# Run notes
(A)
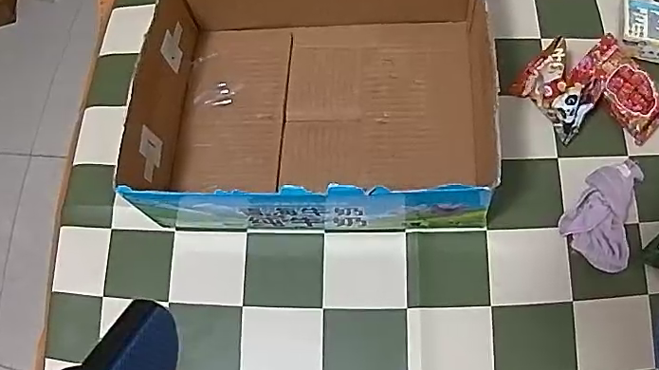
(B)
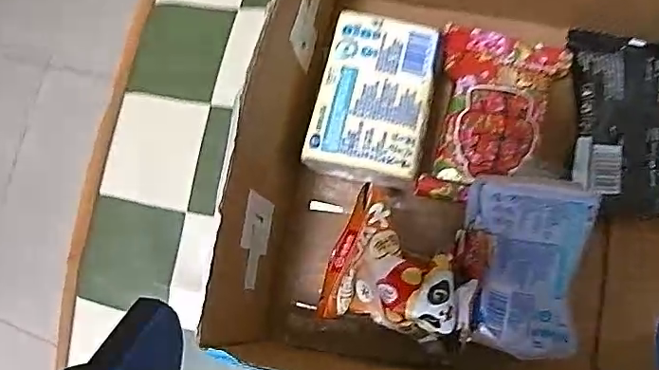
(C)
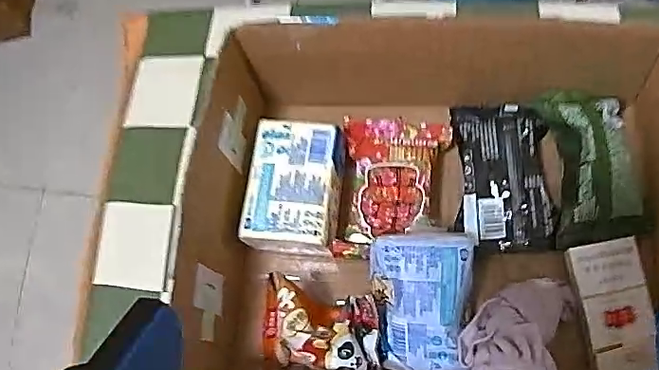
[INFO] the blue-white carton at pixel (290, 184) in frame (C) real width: 65 millimetres
